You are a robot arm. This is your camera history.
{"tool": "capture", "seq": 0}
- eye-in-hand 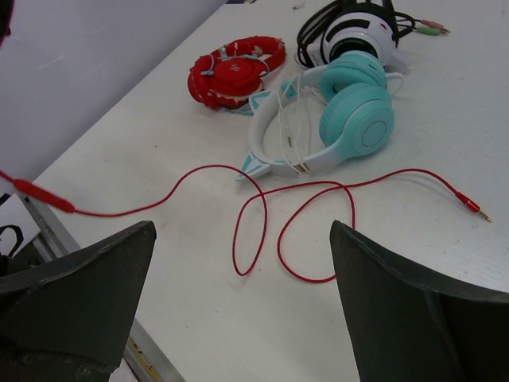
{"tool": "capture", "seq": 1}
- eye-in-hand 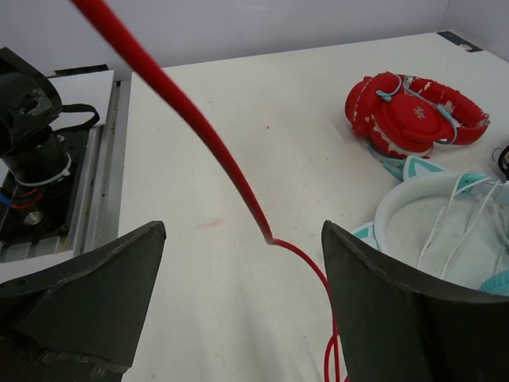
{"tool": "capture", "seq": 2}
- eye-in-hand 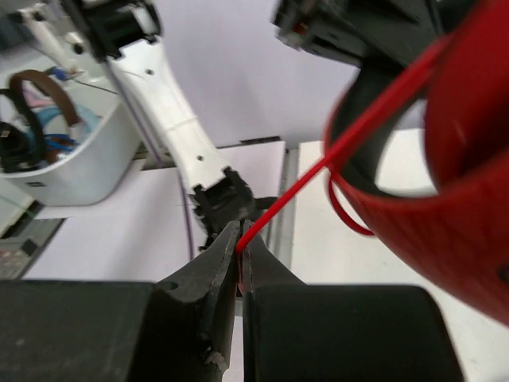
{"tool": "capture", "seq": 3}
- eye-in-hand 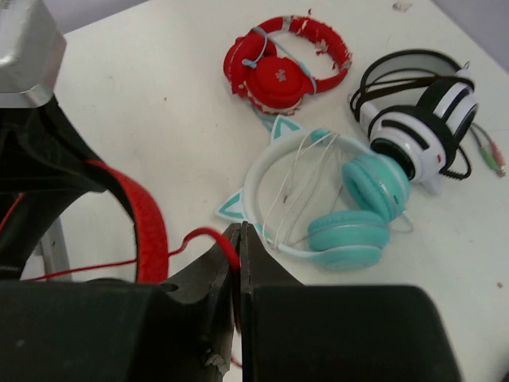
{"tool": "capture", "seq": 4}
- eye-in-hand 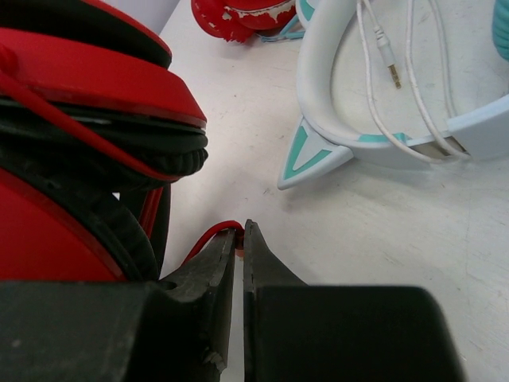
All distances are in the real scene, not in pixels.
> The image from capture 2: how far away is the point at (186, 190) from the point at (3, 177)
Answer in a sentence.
I'd say 0.484 metres.
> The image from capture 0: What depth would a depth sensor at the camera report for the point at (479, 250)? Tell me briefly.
Roughly 0.282 metres.
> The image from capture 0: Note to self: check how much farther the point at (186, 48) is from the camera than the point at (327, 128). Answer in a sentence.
The point at (186, 48) sits 0.408 metres further back.
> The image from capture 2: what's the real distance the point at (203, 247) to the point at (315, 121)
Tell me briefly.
Estimated: 0.372 metres.
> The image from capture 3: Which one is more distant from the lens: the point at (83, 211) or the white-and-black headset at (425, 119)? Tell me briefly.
The point at (83, 211), I'd say.
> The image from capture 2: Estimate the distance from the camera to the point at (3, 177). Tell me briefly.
Depth: 0.640 metres.
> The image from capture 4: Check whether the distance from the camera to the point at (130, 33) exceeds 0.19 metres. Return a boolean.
False
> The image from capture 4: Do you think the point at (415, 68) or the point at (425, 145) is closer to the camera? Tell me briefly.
Going with the point at (425, 145).
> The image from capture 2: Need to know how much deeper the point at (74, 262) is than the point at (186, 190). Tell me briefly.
0.185 metres.
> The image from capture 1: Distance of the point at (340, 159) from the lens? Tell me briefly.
About 0.413 metres.
